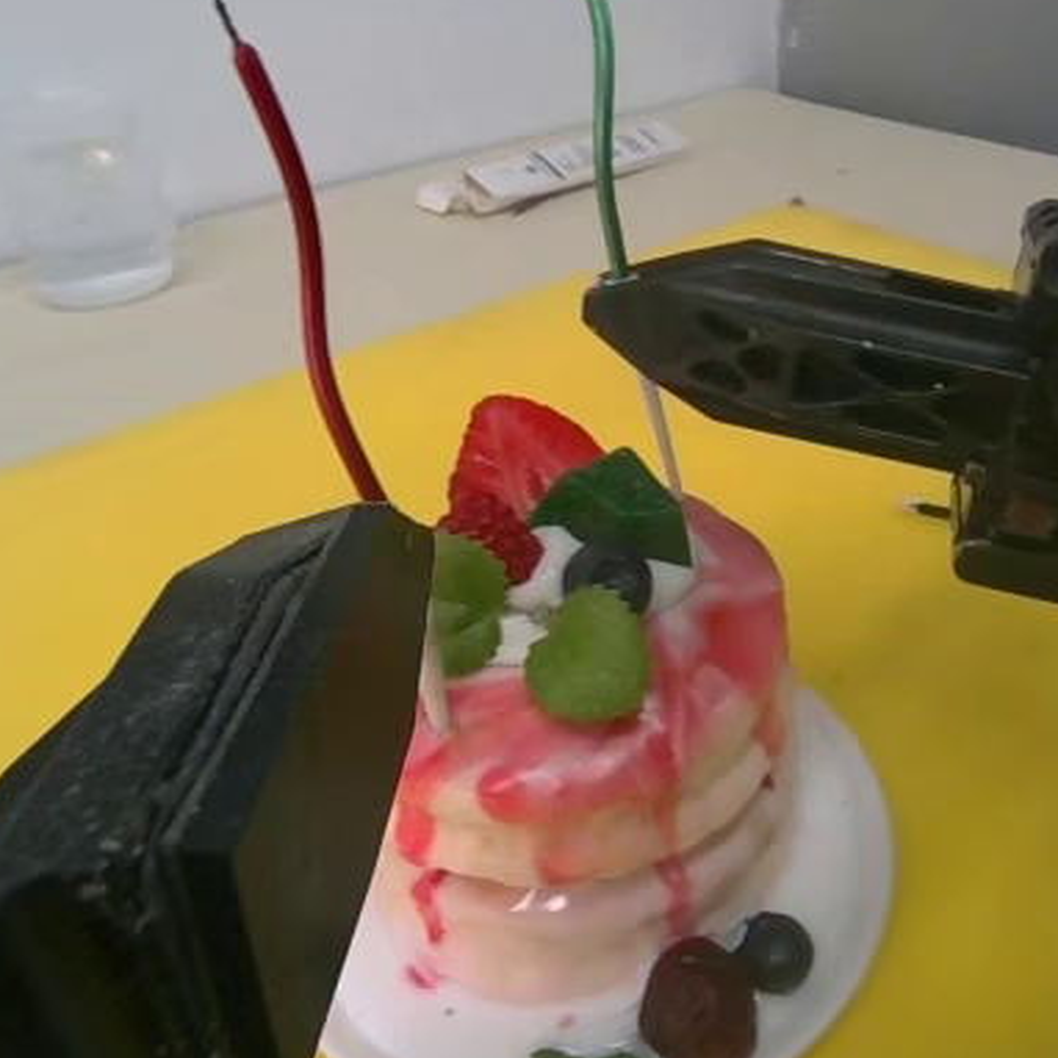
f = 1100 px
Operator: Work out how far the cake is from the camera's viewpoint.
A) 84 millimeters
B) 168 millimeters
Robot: B
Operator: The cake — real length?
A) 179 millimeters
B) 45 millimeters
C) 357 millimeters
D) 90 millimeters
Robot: D
